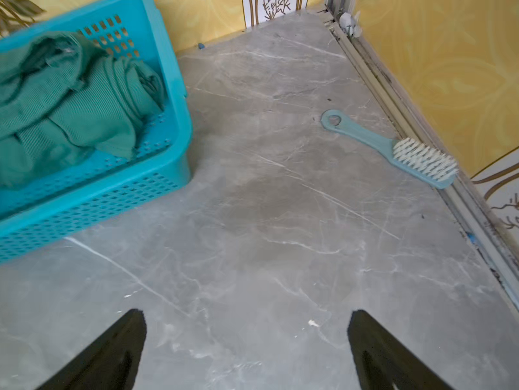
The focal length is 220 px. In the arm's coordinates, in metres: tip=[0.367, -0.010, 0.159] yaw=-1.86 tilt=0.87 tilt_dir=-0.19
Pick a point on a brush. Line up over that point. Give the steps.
Brush: at (396, 148)
Going straight down, the gripper lands at: (257, 304)
Offset right in the picture ≈ 0.174 m
Offset up in the picture ≈ 0.163 m
Picture right, in the arm's axes = (cos(yaw), sin(yaw)) = (cos(-1.86), sin(-1.86)) = (-0.285, -0.958)
Picture up, in the arm's axes = (-sin(yaw), cos(yaw)) = (0.958, -0.285)
Move = offset right × picture right + offset up × picture up = 0.174 × (-0.285, -0.958) + 0.163 × (0.958, -0.285) = (0.107, -0.213) m
New position = tip + move = (0.367, -0.010) + (0.107, -0.213) = (0.474, -0.223) m
Length of the move = √(0.107² + (-0.213)²) = 0.238 m
Lined up to begin with (within 0.02 m)? 0.238 ≥ 0.02, so no
